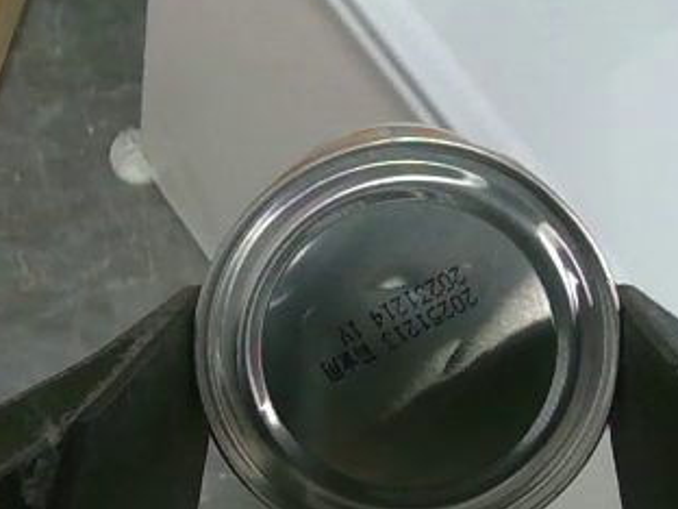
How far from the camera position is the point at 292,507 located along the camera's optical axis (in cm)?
13.2

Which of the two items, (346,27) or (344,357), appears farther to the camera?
(346,27)

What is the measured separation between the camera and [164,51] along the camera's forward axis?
0.399m

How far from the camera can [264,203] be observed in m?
0.126

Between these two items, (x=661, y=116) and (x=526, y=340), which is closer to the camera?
(x=526, y=340)

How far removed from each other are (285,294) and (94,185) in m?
0.439

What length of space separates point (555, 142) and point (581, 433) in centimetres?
14.7

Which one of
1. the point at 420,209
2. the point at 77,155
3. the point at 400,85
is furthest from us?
the point at 77,155

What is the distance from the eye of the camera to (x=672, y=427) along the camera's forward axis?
100mm

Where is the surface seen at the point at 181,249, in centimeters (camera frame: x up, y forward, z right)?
(0.4, 54.1, -9.6)

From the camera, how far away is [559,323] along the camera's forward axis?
0.127m

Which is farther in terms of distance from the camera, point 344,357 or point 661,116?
point 661,116

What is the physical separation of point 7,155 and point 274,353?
454 mm

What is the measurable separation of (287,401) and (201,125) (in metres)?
0.305

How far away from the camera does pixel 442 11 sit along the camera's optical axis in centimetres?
26.4

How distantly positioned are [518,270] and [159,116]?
36.3 cm

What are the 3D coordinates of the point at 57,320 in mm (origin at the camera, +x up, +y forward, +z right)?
(-37, 511, -161)

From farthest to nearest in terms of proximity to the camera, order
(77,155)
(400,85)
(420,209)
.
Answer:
(77,155) > (400,85) > (420,209)

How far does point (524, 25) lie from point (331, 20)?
6.4 centimetres

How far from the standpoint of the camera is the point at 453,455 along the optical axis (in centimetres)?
13.0

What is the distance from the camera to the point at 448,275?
0.126 m

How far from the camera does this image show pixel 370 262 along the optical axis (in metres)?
0.126

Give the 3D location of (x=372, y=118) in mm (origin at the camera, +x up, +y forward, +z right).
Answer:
(45, 278, 12)
